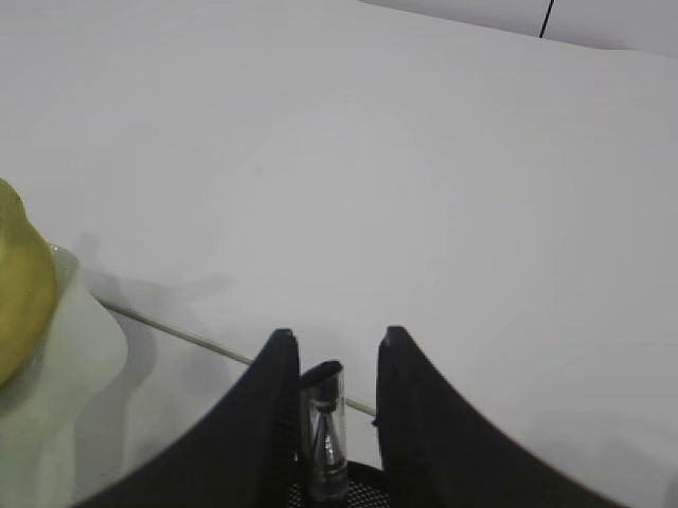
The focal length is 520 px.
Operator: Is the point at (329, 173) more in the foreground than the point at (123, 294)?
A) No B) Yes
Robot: A)
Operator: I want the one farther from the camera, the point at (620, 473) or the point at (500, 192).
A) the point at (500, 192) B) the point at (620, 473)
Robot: A)
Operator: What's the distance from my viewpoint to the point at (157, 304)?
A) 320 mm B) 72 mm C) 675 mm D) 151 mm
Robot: A)
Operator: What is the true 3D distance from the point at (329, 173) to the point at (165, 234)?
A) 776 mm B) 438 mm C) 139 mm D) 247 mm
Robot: C)
